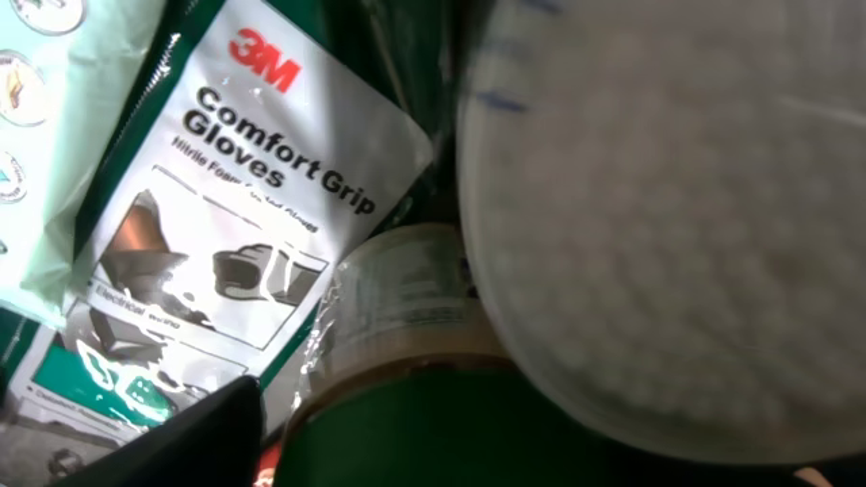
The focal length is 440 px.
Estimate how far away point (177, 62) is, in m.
0.099
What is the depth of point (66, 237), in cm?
10.4
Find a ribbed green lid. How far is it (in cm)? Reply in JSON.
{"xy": [447, 426], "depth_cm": 6.1}
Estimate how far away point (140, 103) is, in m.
0.102
